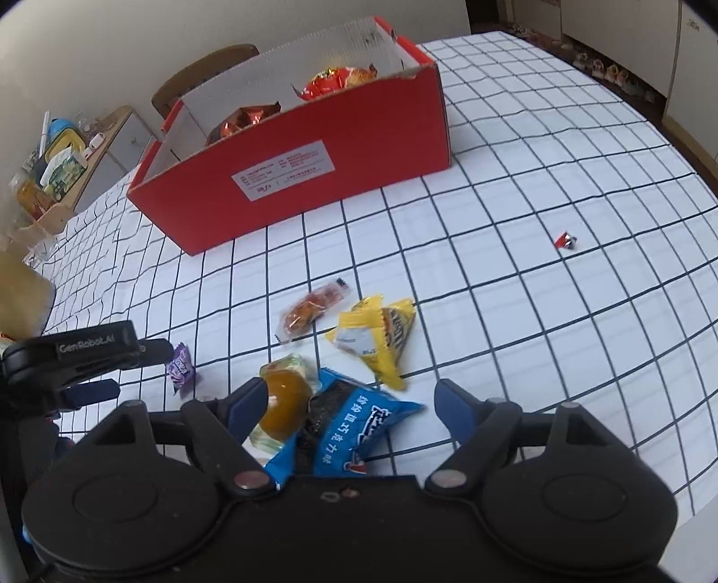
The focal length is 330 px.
the white label depth estimate - 250 millimetres
distance camera to the wooden chair - 831 millimetres
